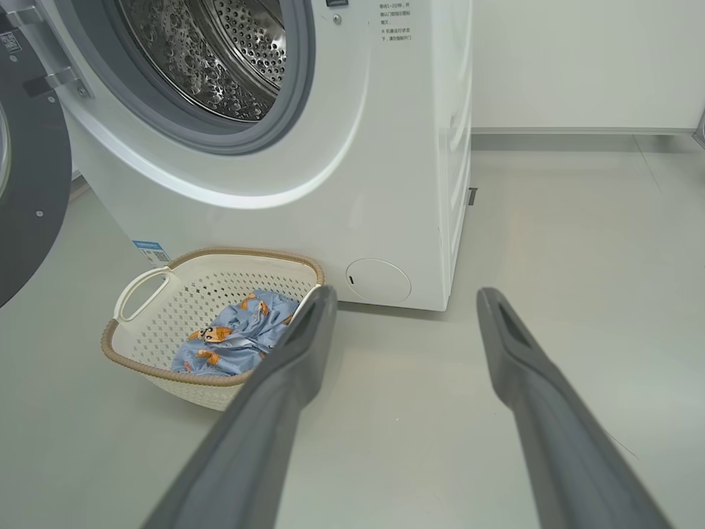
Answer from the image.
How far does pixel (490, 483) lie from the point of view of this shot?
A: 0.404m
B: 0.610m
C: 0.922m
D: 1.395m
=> A
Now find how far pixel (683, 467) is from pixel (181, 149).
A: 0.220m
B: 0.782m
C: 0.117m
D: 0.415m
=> B
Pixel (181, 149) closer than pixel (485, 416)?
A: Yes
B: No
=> B
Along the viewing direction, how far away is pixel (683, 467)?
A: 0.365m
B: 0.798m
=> A
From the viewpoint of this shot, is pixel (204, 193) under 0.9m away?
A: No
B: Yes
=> B
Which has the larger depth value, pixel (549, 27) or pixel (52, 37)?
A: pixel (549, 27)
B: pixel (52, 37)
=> A
